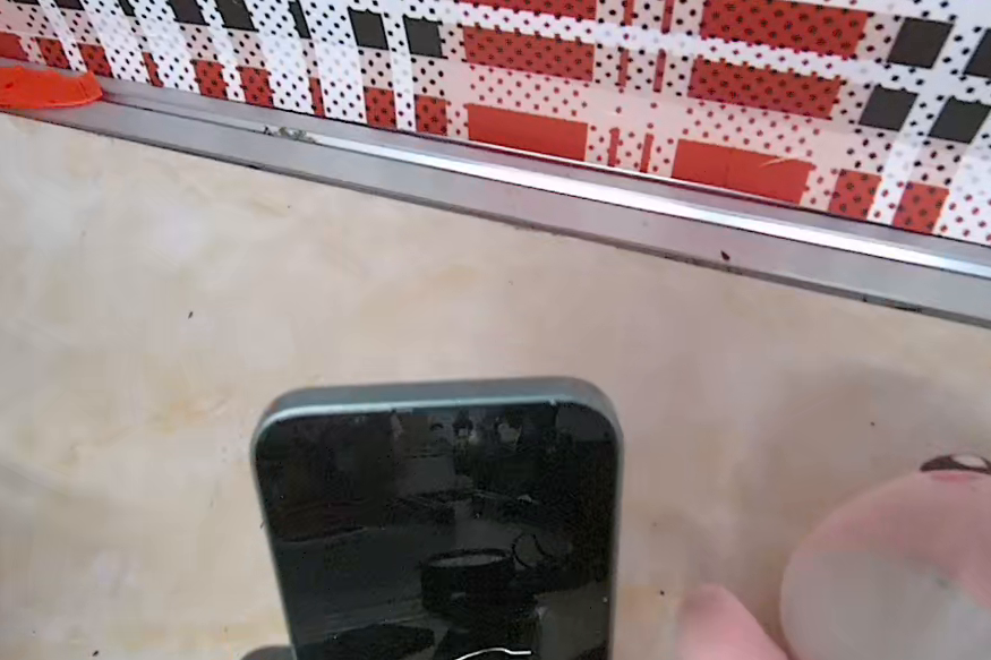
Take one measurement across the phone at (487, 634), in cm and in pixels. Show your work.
True span ≈ 6.7 cm
Edges: (291, 643), (610, 629)
Apparent span = √((610 - 291)² + (643 - 629)²) = 319 px
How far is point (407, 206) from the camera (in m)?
0.38
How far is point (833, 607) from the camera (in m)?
0.22
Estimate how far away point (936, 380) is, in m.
0.32
